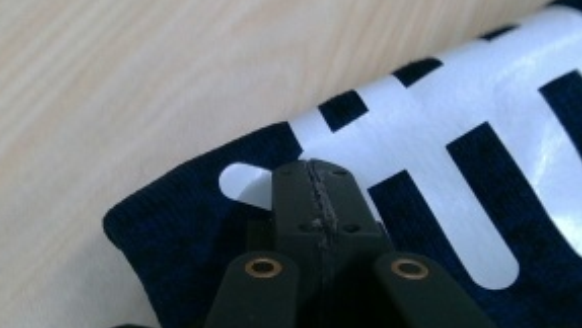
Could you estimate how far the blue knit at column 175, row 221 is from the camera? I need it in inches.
4.0 inches.

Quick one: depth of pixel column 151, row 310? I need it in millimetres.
95 millimetres.

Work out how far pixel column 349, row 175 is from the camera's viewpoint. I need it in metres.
0.102 metres.

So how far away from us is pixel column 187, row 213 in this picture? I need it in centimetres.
10.3 centimetres.

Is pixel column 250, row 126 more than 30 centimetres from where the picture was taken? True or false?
False.

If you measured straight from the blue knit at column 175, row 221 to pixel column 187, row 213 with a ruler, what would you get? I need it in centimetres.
0.4 centimetres.

